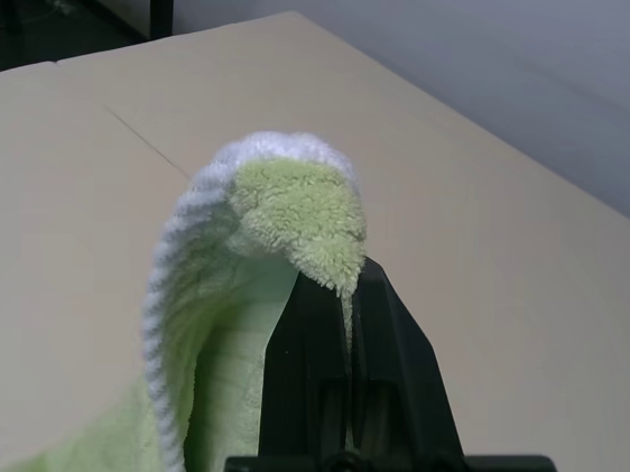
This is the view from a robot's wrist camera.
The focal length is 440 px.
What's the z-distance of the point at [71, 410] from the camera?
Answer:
Looks like 33.4 cm.
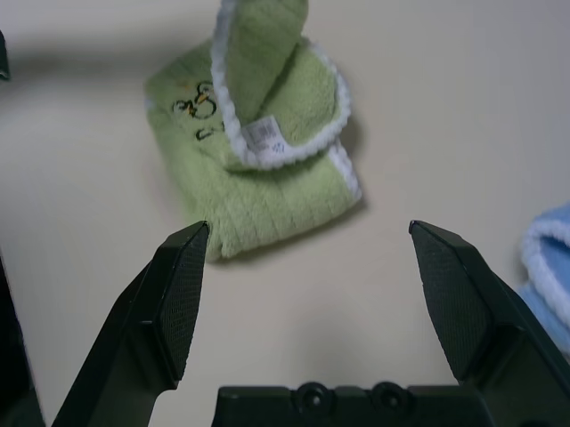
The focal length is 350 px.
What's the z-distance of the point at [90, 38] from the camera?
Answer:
Looks like 33.9 cm.
